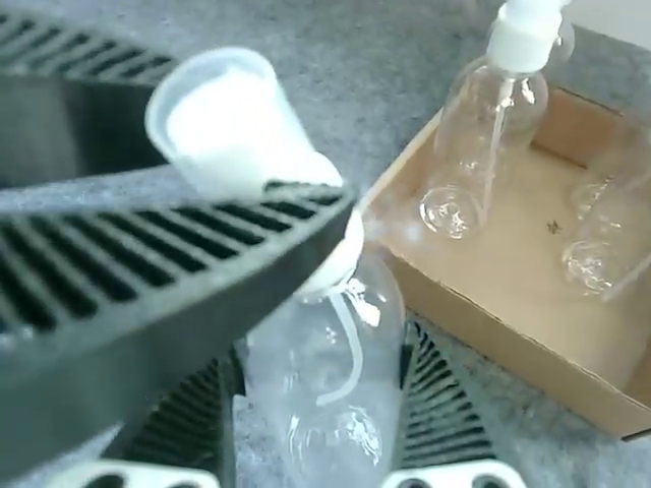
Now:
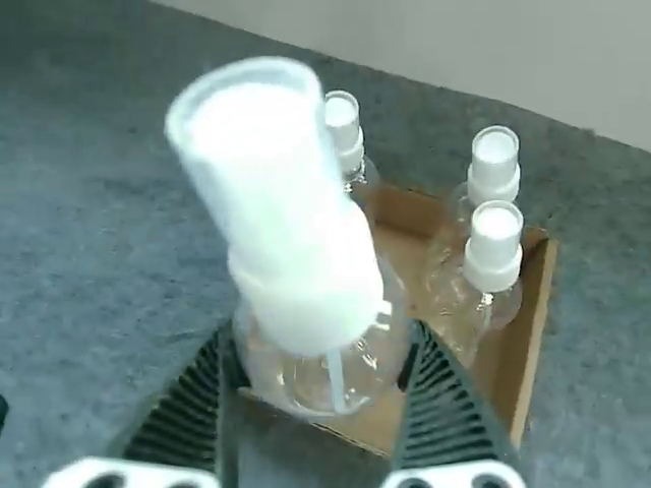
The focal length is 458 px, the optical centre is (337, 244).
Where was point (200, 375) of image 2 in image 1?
on the gripper
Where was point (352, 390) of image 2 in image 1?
moved
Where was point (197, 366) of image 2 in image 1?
on the gripper
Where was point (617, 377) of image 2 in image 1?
out of view
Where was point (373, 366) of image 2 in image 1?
moved
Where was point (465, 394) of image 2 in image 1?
on the gripper
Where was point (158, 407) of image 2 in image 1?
on the gripper
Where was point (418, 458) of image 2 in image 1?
on the gripper
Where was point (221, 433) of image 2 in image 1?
on the gripper
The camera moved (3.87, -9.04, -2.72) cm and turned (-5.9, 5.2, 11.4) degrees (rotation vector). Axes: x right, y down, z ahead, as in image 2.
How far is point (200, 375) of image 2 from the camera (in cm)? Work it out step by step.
Match in image 1: it moves with the camera, so can't triangulate
Depth by eye ≈ 9.5 cm
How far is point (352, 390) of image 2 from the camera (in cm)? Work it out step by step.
Match in image 1: it moved, so can't triangulate
Depth by eye ≈ 10.6 cm
